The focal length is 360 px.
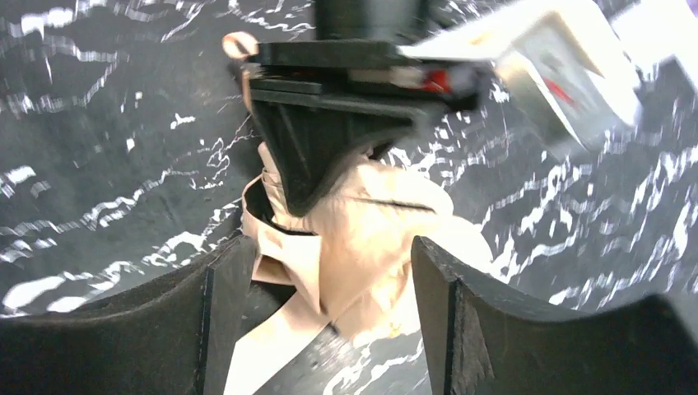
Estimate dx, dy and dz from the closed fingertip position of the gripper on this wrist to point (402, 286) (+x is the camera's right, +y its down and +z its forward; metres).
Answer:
(0.033, 0.023, 0.021)

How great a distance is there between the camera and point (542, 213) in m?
0.315

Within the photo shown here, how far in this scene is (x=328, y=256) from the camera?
195 mm

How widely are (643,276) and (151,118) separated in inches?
17.30

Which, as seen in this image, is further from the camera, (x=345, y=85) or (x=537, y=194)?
(x=537, y=194)

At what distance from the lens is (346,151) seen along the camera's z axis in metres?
0.165

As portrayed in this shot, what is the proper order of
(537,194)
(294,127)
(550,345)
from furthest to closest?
(537,194) → (294,127) → (550,345)

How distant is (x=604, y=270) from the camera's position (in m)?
0.321

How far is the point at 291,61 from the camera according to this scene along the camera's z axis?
0.518 ft

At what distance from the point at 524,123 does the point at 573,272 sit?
14.2cm

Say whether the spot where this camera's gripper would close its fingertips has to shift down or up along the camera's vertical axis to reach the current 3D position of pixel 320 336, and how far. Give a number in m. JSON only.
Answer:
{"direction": "down", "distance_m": 0.071}

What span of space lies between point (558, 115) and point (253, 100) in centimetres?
13.7

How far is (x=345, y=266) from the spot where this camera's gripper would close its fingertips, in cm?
4.0

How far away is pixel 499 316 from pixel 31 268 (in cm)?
24.2

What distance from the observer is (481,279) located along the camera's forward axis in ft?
0.314

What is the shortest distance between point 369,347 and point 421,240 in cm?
13.6

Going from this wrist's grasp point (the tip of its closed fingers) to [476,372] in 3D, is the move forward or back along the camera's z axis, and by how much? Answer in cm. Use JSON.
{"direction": "back", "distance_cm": 7.3}

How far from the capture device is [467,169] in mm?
302

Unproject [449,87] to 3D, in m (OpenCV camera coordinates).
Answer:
(0.038, -0.043, 0.136)

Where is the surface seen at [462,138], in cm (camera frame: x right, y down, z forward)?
(9.7, -5.4, 30.8)

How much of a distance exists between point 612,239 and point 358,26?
1.070 ft

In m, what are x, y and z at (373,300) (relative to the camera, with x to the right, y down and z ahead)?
(0.012, 0.049, 0.175)

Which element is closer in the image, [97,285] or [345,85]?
[345,85]

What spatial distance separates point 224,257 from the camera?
114 mm

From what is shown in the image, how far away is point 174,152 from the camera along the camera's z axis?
234mm

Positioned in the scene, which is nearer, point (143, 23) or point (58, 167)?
point (58, 167)

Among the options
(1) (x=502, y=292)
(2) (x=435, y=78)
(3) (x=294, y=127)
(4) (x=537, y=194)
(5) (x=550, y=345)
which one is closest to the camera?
(5) (x=550, y=345)
